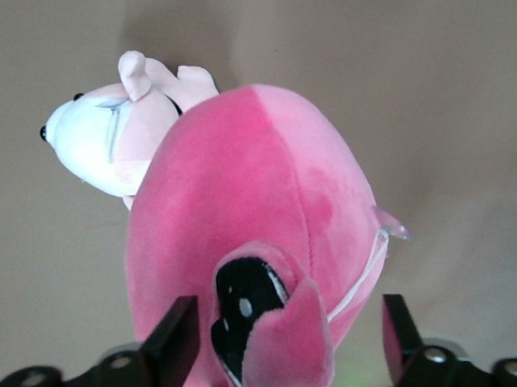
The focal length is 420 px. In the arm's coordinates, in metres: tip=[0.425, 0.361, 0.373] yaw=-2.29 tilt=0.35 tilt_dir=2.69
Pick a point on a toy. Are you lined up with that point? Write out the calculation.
Toy: pixel (107, 132)
Where the gripper would land: (290, 309)
Offset right in the image ≈ -0.139 m
Offset up in the image ≈ -0.001 m
Image right, in the arm's axes = (cos(yaw), sin(yaw)) = (cos(-2.29), sin(-2.29)) = (-0.659, -0.752)
Image up, in the arm's axes = (-sin(yaw), cos(yaw)) = (0.752, -0.659)
Move = offset right × image right + offset up × image up = -0.139 × (-0.659, -0.752) + (-0.001) × (0.752, -0.659) = (0.091, 0.105) m
Goal = tip + move = (0.425, 0.361) + (0.091, 0.105) = (0.516, 0.466) m
Distance to move = √(0.091² + 0.105²) = 0.139 m
Lined up (within 0.02 m)? 0.139 ≥ 0.02, so no
